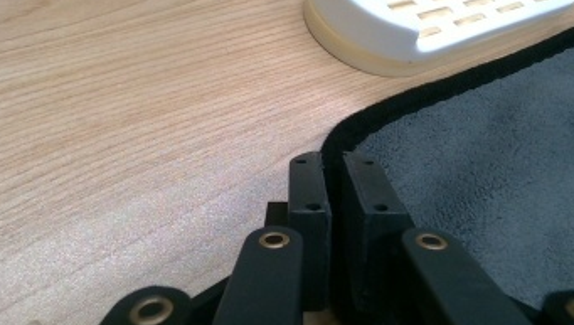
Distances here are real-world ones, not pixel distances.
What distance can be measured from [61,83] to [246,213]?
2.96 inches

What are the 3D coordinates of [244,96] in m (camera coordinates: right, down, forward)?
(-0.015, -0.024, 0.132)

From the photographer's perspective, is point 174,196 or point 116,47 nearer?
point 174,196

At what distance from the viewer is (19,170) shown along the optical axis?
103 mm

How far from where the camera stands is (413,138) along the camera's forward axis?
0.124 m

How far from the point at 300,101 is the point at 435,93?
0.190 feet

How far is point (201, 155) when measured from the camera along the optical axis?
11.6 centimetres

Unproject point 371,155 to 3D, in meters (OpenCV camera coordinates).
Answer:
(0.026, -0.002, 0.114)

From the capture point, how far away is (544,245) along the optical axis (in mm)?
106

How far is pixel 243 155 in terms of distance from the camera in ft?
0.392

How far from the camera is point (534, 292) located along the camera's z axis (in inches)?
3.74

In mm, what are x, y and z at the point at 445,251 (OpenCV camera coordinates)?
(29, 16, 66)

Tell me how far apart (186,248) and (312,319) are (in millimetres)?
40

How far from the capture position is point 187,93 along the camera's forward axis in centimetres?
12.8

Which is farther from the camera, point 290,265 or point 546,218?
point 546,218

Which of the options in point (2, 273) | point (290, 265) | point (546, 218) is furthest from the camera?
point (546, 218)

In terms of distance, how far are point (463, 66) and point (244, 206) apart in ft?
0.399

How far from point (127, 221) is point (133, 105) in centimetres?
4.1

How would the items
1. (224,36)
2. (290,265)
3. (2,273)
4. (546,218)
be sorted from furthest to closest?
1. (224,36)
2. (546,218)
3. (2,273)
4. (290,265)

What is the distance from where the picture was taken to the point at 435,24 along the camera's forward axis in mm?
156

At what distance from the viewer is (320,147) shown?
4.78 inches

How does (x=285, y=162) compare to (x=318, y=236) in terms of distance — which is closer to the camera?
(x=318, y=236)

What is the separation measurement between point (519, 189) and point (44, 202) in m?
0.145
